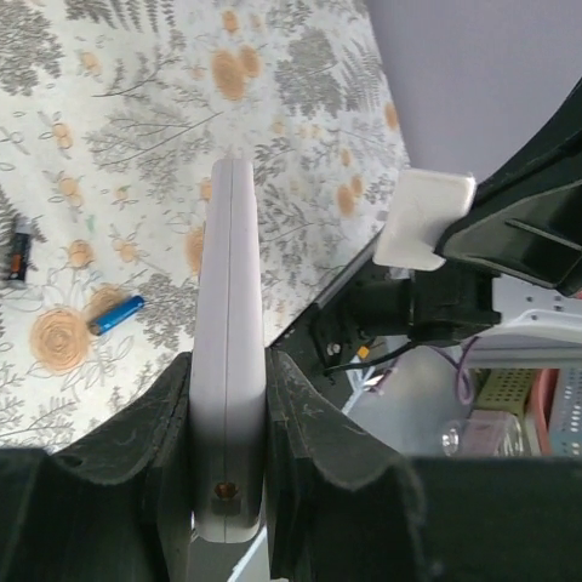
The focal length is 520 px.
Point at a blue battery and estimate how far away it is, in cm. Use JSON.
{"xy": [129, 308], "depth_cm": 35.4}
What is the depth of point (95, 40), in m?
0.363
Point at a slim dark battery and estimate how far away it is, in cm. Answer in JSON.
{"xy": [21, 230], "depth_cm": 30.9}
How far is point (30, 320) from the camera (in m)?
0.309
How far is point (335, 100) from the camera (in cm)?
62.9
